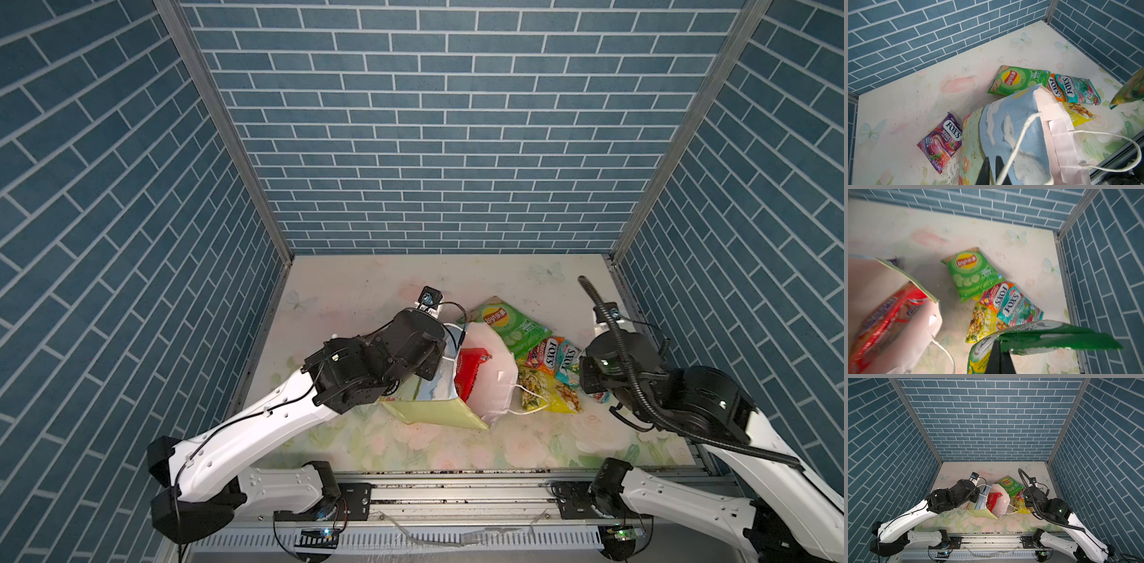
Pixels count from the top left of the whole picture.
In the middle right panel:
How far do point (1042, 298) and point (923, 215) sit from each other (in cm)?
74.1

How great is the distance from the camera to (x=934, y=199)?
0.568 m

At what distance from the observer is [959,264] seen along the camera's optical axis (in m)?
0.404

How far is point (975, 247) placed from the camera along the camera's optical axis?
0.468 m

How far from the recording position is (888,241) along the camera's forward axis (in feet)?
1.587

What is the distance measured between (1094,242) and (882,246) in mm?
933

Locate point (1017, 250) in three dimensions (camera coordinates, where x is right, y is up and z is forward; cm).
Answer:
(10.4, 16.9, 54.0)

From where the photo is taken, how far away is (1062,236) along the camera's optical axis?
0.627m

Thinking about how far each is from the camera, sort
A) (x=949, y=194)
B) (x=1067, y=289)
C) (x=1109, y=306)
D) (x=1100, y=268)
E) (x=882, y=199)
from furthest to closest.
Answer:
(x=882, y=199), (x=949, y=194), (x=1067, y=289), (x=1100, y=268), (x=1109, y=306)

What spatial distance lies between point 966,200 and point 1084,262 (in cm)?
65.7

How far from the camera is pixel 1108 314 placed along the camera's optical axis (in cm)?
34.9

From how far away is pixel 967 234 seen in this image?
548 millimetres

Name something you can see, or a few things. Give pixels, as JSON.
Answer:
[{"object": "small green packet", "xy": [1048, 341]}]

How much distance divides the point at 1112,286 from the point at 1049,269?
0.224 metres

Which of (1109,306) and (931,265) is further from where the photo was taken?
(931,265)

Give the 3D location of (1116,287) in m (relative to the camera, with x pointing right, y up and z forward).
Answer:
(0.392, -0.008, 0.340)

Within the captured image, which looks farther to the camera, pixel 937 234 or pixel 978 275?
pixel 937 234

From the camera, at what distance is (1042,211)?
546mm
